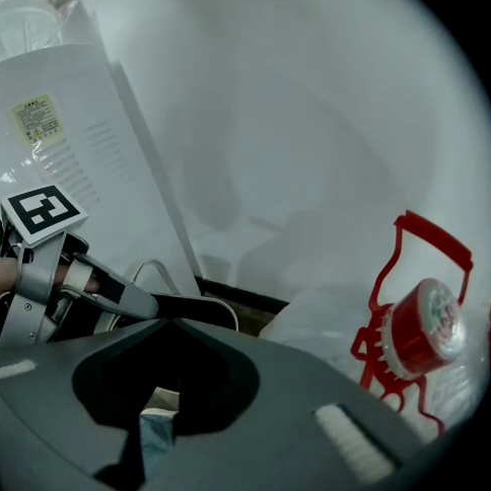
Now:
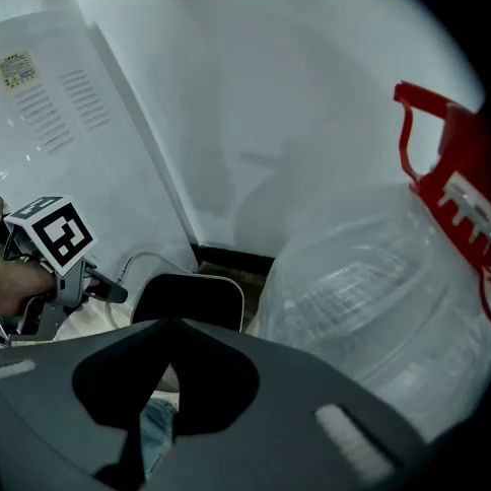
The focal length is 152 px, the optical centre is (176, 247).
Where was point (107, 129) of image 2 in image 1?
[129, 186]
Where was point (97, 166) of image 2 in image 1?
[121, 223]
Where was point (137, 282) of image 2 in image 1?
hidden
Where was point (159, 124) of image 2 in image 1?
[177, 178]
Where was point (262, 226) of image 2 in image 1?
[262, 273]
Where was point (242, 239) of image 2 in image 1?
[244, 280]
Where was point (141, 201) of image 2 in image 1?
[156, 249]
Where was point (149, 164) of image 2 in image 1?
[165, 215]
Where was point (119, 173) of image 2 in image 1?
[139, 227]
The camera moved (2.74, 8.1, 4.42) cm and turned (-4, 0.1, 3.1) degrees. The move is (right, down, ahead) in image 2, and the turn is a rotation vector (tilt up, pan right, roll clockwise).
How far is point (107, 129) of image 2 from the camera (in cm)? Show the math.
Same point in image 1: (129, 186)
Lens distortion: too large to triangulate
Depth by eye ~ 21.7 cm
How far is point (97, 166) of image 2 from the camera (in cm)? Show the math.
Same point in image 1: (121, 223)
Lens distortion: too large to triangulate
Depth by eye ~ 22.8 cm
